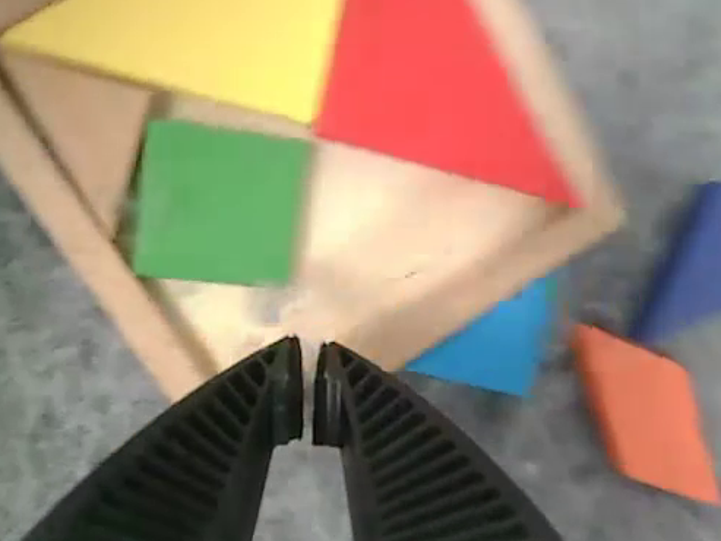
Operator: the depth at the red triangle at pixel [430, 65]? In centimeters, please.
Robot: Approx. 15.6 centimeters.
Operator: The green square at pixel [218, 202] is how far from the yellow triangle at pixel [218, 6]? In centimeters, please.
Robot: Approx. 4.3 centimeters.
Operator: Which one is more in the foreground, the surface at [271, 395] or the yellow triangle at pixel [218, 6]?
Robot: The surface at [271, 395].
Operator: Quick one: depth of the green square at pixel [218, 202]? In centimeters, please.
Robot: Approx. 15.1 centimeters.
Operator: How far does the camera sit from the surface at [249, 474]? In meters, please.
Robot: Approx. 0.104 meters.
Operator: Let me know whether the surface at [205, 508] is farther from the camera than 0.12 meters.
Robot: Nope.
